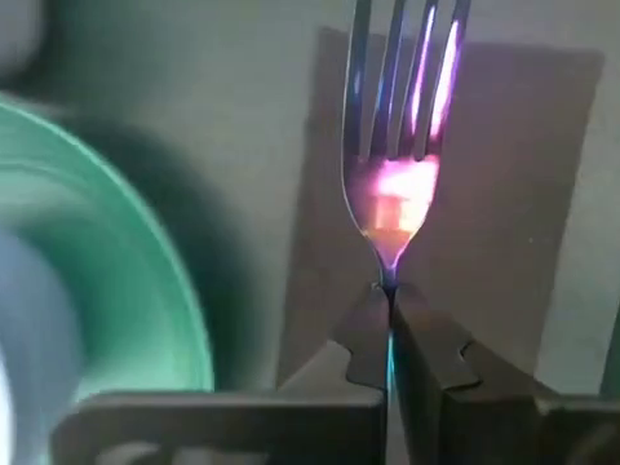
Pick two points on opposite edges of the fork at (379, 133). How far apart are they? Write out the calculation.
True size ≈ 2.6 cm
Edges: (343, 127), (442, 146)
Apparent size = √((442 − 343)² + (146 − 127)²) = 101 px
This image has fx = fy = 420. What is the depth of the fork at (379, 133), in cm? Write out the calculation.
Depth = focal length × true size ÷ apparent size = 420 × 2.6 ÷ 101 = 10.8 cm
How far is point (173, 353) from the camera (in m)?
0.21
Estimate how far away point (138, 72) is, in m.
0.20
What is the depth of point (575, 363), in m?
0.17
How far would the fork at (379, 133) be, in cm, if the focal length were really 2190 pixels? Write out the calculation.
Depth = focal length × true size ÷ apparent size = 2190 × 2.6 ÷ 101 = 56.4 cm
